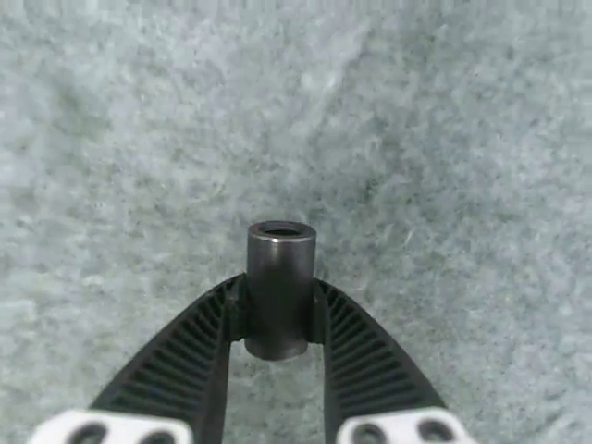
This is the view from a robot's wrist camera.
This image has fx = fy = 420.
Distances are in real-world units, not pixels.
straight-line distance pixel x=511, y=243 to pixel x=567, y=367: 0.051 m
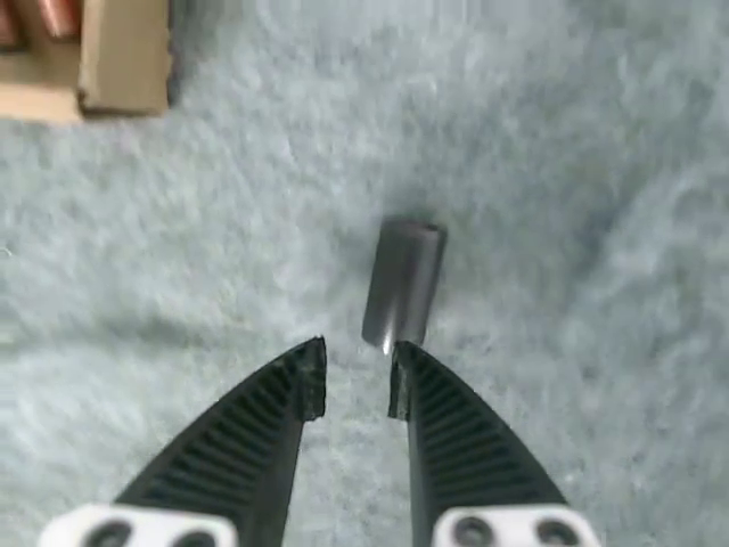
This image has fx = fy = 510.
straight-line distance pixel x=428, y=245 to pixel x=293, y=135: 0.048 m
